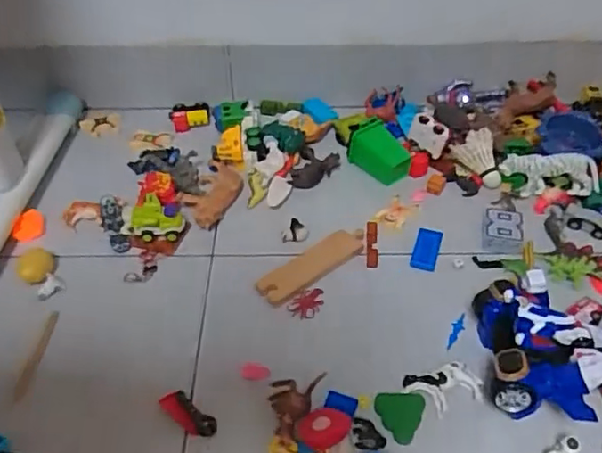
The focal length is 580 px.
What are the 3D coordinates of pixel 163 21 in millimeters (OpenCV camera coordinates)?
(-276, -411, 1161)

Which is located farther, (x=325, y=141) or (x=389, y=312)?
(x=325, y=141)

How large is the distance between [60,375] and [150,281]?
0.493 feet

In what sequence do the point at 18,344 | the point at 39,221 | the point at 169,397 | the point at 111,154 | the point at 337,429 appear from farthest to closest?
the point at 111,154 → the point at 39,221 → the point at 18,344 → the point at 169,397 → the point at 337,429

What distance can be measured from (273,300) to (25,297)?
299mm

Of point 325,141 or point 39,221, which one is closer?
point 39,221

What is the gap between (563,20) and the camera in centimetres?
125.8

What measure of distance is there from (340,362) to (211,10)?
0.848 metres

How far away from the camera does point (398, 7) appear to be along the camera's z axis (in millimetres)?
1165

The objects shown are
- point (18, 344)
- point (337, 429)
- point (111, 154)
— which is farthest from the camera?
point (111, 154)

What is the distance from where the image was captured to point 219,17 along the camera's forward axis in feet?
3.881

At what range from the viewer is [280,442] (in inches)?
21.48

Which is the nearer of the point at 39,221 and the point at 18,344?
the point at 18,344

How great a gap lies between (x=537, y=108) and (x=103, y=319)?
73.1 cm

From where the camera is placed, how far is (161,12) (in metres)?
1.144

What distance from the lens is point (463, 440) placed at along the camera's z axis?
0.568 metres

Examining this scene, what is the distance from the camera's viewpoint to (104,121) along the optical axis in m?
0.944

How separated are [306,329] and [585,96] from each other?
658 mm

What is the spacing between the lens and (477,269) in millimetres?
723

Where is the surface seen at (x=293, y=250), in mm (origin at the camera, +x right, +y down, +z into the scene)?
(-10, 31, 752)

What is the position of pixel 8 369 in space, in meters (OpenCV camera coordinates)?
(-0.322, 0.157, 0.636)

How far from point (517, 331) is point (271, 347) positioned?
26.1 centimetres

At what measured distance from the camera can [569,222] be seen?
77.4 centimetres
